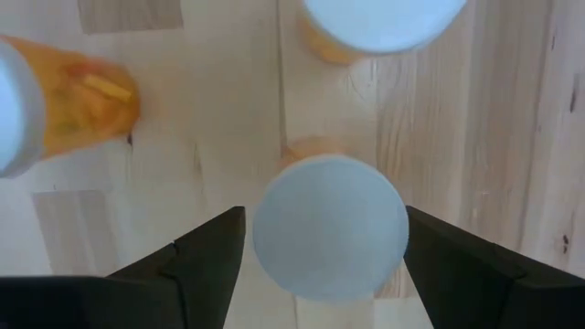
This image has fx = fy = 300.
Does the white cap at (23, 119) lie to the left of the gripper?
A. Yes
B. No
A. Yes
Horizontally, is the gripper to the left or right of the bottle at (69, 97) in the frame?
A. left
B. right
B. right
